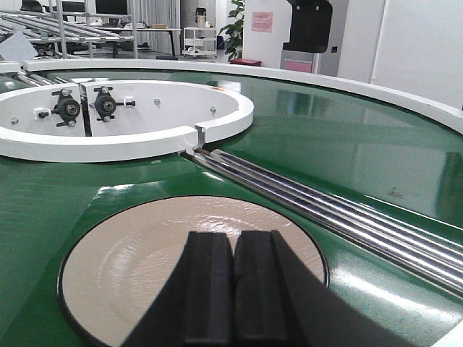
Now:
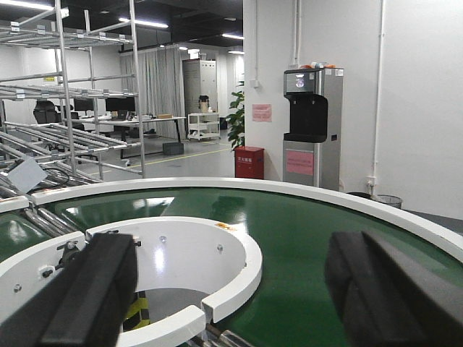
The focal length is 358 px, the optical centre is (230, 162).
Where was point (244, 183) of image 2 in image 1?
[239, 68]
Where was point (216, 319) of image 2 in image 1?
[208, 140]
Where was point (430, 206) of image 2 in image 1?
hidden
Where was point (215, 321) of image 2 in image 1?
[207, 141]
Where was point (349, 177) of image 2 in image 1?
hidden
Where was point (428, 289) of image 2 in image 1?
on the gripper
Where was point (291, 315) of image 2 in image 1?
[278, 145]
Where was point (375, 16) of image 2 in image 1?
out of view
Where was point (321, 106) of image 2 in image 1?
[325, 13]
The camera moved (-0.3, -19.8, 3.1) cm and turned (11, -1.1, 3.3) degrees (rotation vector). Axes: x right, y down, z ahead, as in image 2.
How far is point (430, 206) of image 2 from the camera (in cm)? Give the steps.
In image 1: hidden, so can't triangulate
Estimated depth ≈ 297.0 cm
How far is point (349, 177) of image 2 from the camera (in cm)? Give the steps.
In image 1: hidden, so can't triangulate
Estimated depth ≈ 334.3 cm
